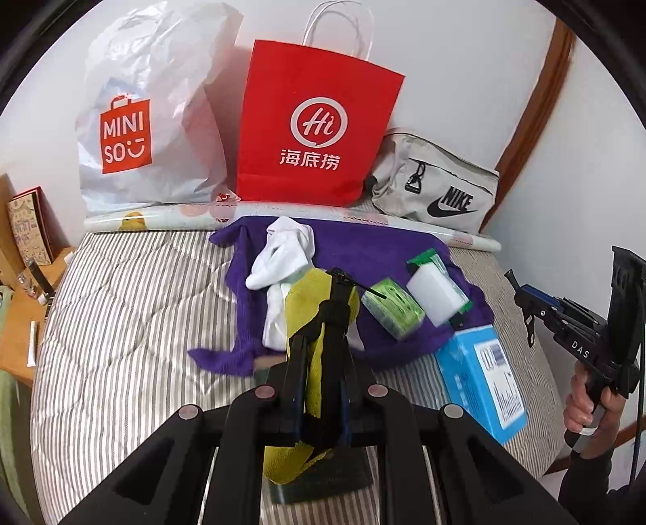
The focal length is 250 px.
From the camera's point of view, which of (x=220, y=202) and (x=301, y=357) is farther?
(x=220, y=202)

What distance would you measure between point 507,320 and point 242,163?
581 mm

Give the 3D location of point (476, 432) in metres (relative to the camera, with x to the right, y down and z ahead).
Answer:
(0.047, 0.045, 0.052)

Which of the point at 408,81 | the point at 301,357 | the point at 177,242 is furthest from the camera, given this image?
the point at 408,81

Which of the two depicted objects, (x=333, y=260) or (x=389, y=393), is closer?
(x=389, y=393)

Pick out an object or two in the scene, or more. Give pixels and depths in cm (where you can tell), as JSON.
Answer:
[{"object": "yellow pouch", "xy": [308, 296]}, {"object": "purple towel", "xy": [363, 250], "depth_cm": 38.6}, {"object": "bed", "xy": [121, 303], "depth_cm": 23.4}]

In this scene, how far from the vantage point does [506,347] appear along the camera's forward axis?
35.4 centimetres

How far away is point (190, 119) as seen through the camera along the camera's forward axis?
23.0 cm

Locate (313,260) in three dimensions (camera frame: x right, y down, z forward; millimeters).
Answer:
(-8, -28, 348)

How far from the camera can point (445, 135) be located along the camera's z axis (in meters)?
0.48

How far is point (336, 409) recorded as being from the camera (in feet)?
0.27

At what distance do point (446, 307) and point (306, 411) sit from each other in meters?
0.29

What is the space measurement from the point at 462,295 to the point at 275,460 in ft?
1.18

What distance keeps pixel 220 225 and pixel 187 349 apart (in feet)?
0.59

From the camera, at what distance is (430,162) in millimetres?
402

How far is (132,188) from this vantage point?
10.03 inches

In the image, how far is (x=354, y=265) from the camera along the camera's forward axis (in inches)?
14.40

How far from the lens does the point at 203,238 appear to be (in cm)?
33.0
